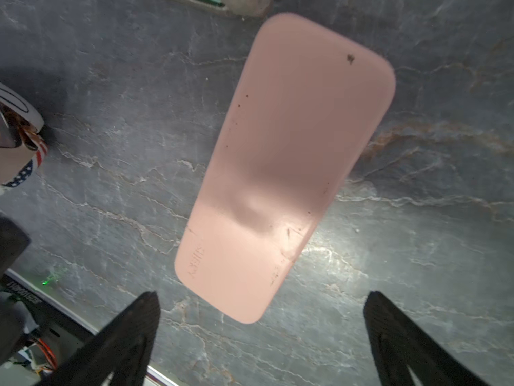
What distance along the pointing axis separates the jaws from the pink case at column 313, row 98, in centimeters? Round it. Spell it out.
Four centimetres
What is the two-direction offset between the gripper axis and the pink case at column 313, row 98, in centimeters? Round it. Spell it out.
Right by two centimetres and up by seven centimetres
